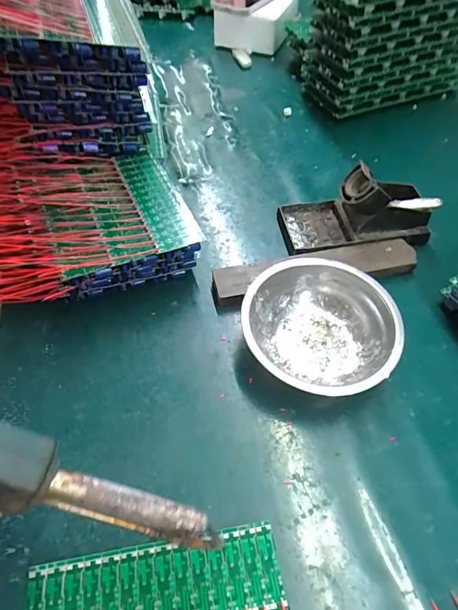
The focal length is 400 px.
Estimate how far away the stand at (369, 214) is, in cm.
41.5
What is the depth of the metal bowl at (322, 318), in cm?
34.0
